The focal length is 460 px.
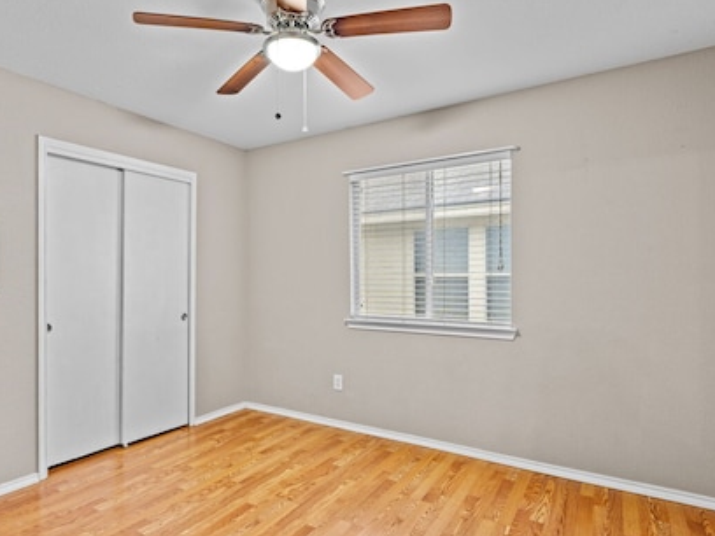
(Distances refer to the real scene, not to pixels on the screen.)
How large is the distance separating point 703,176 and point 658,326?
0.85 meters

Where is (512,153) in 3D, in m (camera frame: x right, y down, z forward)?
(1.00, -0.76, 3.27)

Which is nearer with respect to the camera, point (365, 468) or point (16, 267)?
point (16, 267)

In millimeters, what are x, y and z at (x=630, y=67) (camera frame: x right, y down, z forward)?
(1548, -1160, 2946)

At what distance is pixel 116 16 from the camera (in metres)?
2.10

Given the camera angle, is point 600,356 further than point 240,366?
No

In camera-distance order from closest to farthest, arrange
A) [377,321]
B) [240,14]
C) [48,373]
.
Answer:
[240,14] → [48,373] → [377,321]

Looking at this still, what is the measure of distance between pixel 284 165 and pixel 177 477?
2.72m

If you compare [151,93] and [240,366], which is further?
[240,366]

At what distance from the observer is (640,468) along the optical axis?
2864mm

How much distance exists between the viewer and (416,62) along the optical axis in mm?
2766

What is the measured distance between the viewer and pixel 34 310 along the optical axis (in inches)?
104

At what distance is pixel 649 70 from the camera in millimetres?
2898

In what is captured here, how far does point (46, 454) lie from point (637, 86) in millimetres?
4210

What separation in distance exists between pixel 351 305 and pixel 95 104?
243cm

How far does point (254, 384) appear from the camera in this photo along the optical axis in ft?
14.1

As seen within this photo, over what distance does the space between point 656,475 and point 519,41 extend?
8.29 ft

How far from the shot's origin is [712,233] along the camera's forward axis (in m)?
2.74

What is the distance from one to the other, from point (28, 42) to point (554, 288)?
11.0 feet

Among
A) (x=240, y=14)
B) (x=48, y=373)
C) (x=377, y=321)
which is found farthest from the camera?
(x=377, y=321)

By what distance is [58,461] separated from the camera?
110 inches

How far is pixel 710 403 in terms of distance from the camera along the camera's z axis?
8.94 feet

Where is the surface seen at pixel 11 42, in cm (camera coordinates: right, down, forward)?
(-182, -118, 223)
